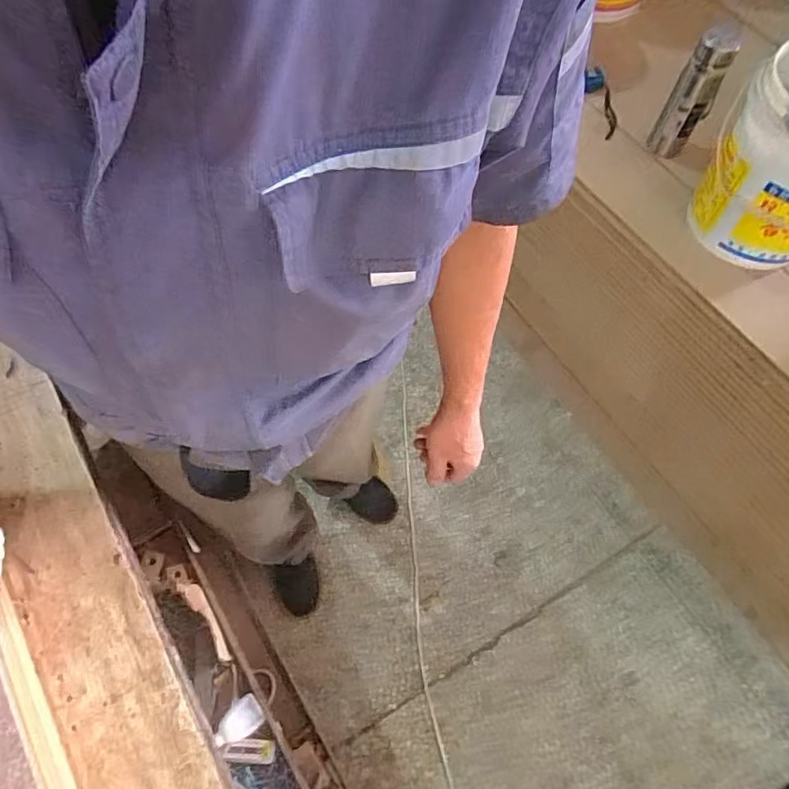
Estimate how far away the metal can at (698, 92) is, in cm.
104.3
